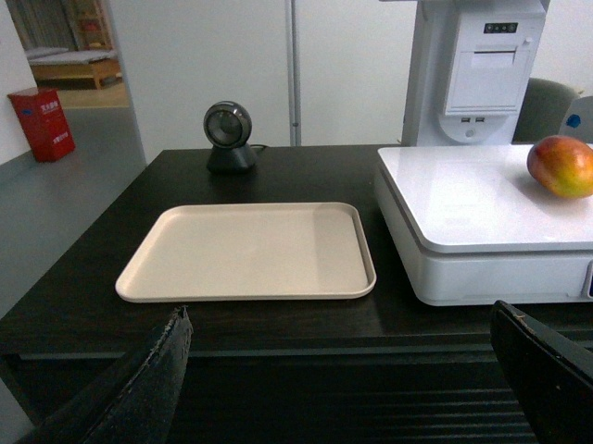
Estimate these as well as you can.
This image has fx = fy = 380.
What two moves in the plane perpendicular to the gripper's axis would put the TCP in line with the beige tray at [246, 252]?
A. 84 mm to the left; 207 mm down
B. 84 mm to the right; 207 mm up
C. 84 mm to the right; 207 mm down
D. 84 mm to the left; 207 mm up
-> A
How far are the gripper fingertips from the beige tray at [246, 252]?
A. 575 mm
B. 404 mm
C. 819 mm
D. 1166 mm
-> B
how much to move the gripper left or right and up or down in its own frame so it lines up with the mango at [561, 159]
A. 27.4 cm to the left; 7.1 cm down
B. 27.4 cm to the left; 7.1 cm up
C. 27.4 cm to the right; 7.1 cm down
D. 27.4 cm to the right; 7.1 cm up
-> C
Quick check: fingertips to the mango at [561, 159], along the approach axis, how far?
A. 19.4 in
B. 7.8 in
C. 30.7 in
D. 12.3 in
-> D
